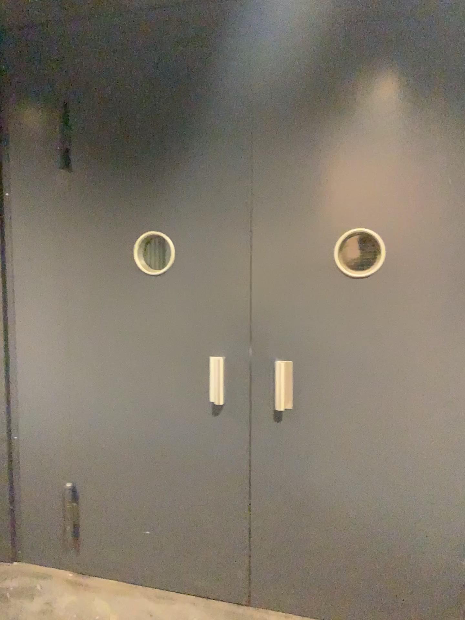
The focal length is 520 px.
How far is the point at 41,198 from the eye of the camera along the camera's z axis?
7.95ft

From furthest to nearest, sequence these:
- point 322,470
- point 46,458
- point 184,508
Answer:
point 46,458 → point 184,508 → point 322,470

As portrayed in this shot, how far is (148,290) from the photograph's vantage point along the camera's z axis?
2.30 m

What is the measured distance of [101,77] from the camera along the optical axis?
90.1 inches

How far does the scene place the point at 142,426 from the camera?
236 cm

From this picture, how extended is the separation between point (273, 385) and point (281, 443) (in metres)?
0.25

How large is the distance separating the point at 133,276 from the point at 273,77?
3.35 ft

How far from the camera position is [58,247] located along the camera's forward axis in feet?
7.94

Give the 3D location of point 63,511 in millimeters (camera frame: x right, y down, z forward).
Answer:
(-836, 994, 2529)

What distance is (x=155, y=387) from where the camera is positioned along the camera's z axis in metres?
2.33

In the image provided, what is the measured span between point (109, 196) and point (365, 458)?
1.58m

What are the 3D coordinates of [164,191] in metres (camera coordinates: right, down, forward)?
(-0.30, -0.51, 2.24)

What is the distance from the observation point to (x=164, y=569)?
2383 millimetres

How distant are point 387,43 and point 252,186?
28.8 inches

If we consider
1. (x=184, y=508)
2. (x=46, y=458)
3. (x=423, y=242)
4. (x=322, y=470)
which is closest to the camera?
(x=423, y=242)

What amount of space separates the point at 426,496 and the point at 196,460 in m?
0.97

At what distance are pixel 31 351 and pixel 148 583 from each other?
1.23 m

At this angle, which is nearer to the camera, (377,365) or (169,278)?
(377,365)

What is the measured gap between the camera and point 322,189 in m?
2.06

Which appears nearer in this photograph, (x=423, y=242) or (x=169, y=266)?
(x=423, y=242)

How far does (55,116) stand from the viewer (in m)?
2.37

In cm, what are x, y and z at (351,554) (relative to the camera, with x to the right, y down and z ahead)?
(49, 102, 214)

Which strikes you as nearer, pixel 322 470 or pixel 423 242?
pixel 423 242
